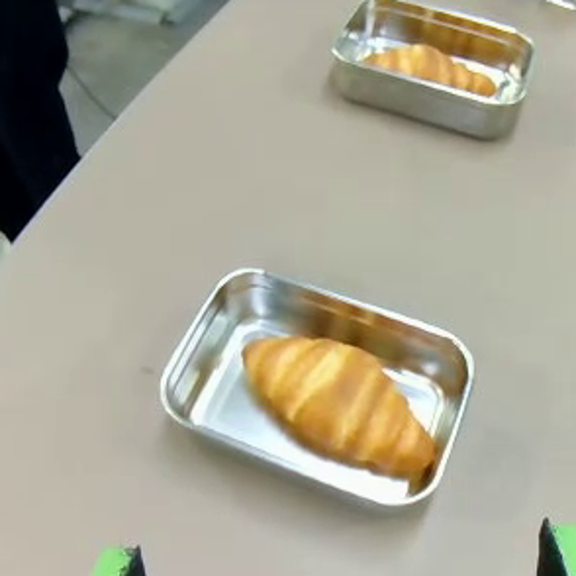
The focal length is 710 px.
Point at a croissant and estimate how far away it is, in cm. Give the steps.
Pixel: (324, 388)
Edge pixels: (284, 338), (401, 478)
Size in the image = sqrt((401 - 284)**2 + (478 - 338)**2) = 182 px
Physical size ~ 12.3 cm
Depth = focal length * physical size / size in the image = 710 * 12.3 / 182 = 48.0 cm
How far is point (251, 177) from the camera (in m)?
0.606
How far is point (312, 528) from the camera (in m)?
0.455
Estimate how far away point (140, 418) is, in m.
0.488
